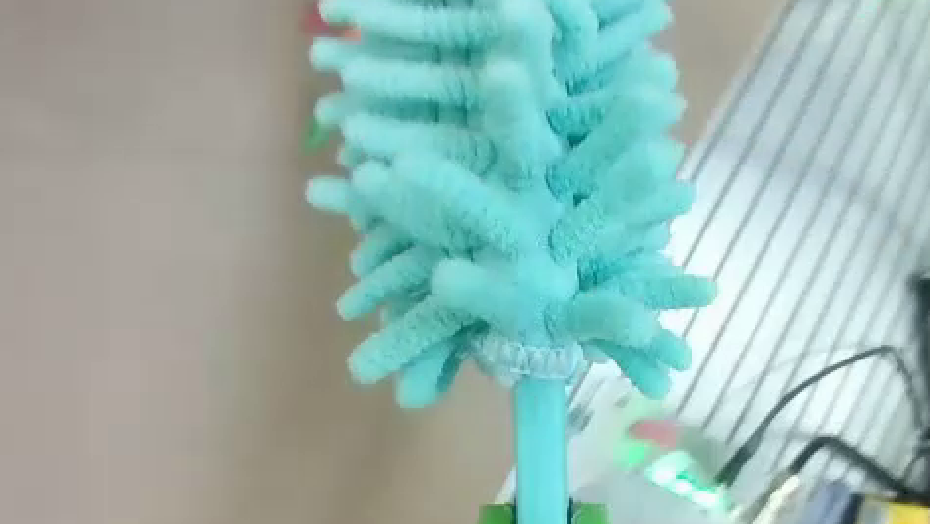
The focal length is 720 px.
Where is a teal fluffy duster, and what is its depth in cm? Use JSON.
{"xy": [503, 113], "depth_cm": 11.2}
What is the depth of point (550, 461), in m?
0.133
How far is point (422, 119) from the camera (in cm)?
12.1
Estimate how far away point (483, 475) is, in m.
0.347
